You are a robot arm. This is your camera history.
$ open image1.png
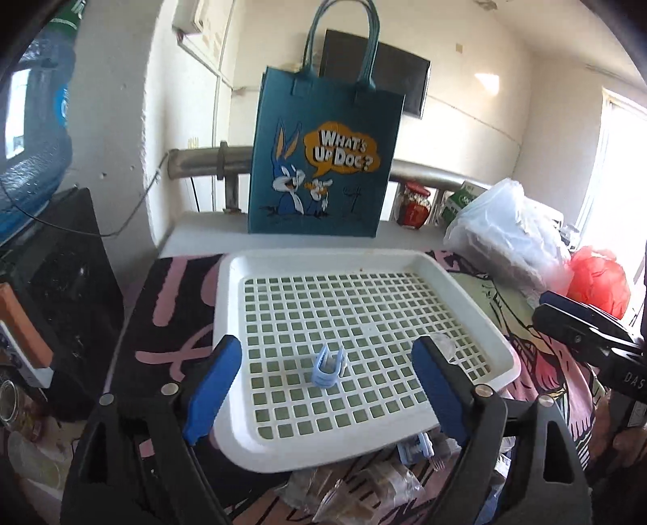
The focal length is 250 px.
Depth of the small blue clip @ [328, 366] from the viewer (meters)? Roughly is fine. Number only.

0.20

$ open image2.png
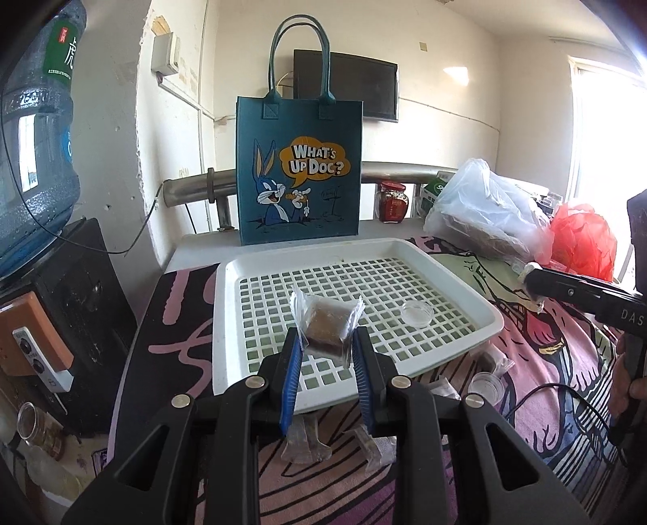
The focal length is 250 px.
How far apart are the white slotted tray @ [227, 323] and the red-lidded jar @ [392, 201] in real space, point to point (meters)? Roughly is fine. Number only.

0.49

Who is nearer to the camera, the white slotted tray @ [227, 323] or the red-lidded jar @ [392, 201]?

white slotted tray

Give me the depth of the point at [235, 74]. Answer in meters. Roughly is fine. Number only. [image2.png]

1.08

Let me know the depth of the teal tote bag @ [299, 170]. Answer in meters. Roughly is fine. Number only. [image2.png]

0.46

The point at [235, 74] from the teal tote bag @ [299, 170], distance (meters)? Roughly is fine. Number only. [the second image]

1.26

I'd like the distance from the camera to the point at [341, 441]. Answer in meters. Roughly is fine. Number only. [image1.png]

0.14

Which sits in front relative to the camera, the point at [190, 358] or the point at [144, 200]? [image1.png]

point at [190, 358]

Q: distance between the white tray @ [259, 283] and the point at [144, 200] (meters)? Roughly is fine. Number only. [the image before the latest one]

0.24

